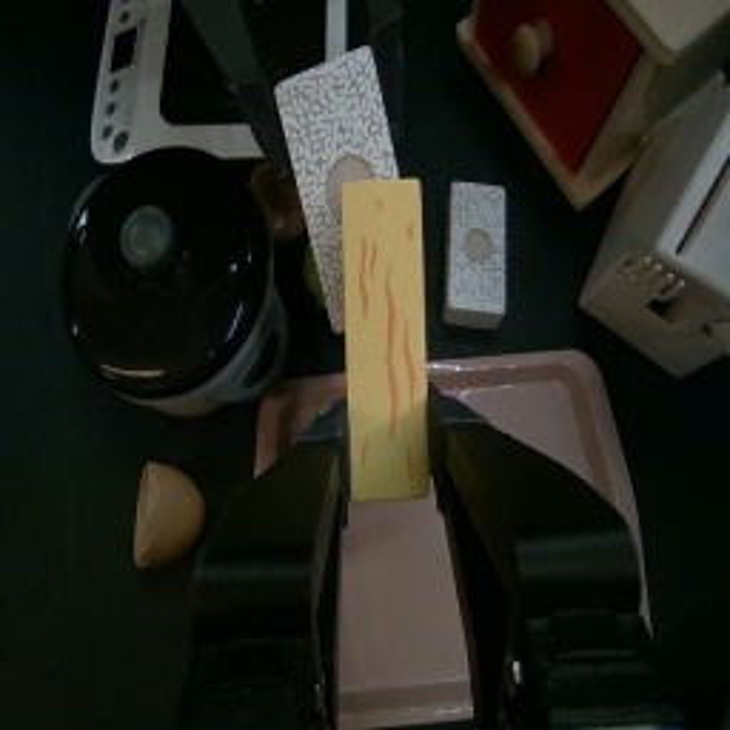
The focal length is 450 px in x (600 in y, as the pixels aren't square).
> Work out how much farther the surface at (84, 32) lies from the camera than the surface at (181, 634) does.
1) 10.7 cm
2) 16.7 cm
1
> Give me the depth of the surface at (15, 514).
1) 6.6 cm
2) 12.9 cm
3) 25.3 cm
3
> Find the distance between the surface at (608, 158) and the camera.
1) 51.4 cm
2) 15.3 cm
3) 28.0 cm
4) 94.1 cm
3
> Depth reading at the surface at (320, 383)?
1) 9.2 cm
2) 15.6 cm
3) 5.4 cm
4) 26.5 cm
4
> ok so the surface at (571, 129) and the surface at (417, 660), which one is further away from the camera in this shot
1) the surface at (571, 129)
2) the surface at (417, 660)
1
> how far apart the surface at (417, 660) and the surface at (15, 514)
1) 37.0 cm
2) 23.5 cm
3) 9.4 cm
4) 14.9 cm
2
